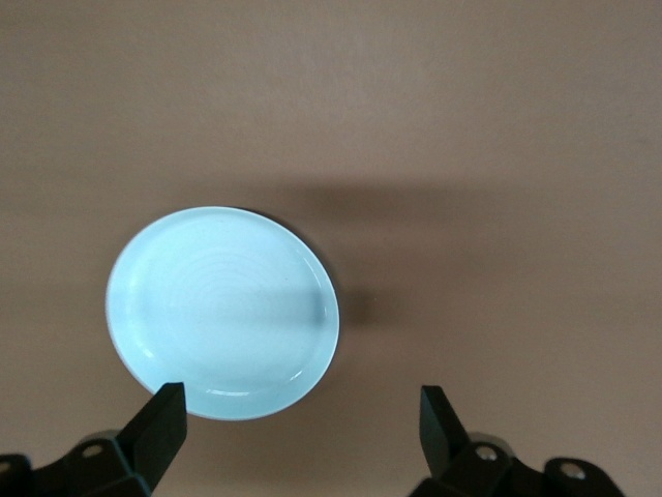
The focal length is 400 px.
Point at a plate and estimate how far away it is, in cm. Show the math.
Position in the image: (221, 302)
Opposite edges: (119, 257), (327, 367)
Span in the image = sqrt((327 - 119)^2 + (367 - 257)^2) = 235 px
Physical span: about 19.0 cm
Distance from the camera = focal length * physical span / span in the image = 400 * 19.0 / 235 = 32.3 cm
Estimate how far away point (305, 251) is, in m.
0.311
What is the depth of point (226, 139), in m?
0.297
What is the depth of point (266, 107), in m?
0.290
